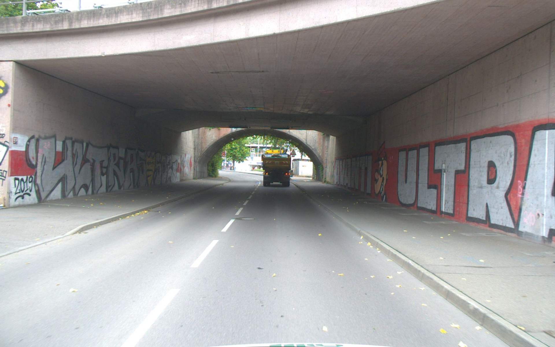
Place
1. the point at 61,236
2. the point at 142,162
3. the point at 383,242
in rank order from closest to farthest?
the point at 383,242, the point at 61,236, the point at 142,162

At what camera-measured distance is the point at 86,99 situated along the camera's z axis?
2040 cm

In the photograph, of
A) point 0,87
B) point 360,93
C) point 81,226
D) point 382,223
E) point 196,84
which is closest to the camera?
point 81,226

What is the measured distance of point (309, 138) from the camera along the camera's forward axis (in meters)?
51.4

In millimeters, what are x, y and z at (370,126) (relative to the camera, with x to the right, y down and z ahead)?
(5294, -2505, 27950)

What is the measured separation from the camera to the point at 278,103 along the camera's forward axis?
2341 centimetres

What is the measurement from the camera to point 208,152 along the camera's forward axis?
53.4 meters

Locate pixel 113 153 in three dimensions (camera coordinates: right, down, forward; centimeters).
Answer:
(-869, -83, 2411)

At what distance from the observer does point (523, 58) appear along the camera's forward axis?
10978 mm

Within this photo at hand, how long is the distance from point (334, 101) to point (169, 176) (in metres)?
19.4

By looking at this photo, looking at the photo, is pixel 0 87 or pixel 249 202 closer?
pixel 0 87

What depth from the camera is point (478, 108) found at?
13350mm

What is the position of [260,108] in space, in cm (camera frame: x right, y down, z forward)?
(-122, -330, 2590)

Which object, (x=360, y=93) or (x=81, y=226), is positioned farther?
(x=360, y=93)

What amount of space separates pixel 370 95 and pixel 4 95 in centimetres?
1377

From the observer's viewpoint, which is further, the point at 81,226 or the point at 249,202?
the point at 249,202

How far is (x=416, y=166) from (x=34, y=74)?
47.5 feet

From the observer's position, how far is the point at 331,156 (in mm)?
48275

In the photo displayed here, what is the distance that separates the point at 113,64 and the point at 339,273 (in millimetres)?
10595

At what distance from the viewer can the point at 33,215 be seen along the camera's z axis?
13.3m

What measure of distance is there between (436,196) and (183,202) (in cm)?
1169

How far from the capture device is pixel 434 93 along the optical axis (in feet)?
55.8

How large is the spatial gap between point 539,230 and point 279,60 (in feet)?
26.3
